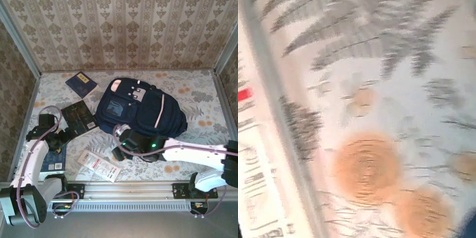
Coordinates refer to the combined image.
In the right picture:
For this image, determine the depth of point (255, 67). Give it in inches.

~9.6 in.

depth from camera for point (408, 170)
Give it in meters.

~0.212 m.

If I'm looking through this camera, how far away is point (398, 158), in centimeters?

~21.4 cm.

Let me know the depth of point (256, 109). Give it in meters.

~0.239 m.

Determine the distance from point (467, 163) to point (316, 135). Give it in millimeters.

~90 mm.

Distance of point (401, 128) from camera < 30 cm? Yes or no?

Yes.

